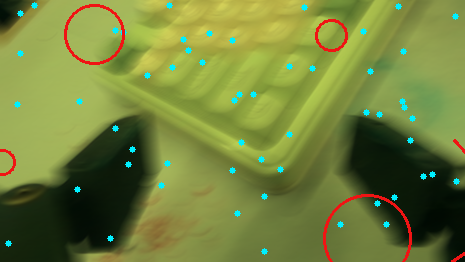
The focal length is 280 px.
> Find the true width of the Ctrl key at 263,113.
0.6 inches
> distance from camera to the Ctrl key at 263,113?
4.6 inches
